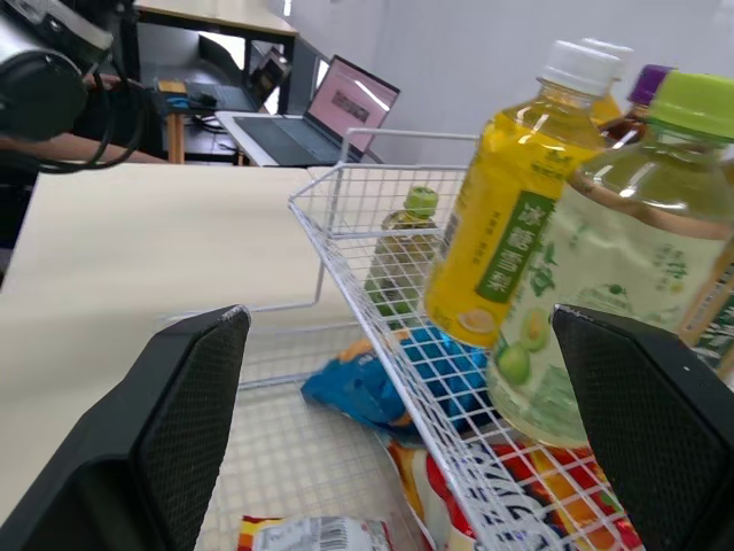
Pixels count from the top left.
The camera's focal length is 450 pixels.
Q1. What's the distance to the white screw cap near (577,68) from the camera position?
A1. 18.2 centimeters

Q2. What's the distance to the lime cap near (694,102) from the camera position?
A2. 14.0 centimeters

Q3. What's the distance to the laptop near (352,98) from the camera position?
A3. 121.3 centimeters

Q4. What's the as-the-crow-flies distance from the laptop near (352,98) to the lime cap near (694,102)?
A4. 116.4 centimeters

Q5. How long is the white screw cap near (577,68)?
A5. 2.8 centimeters

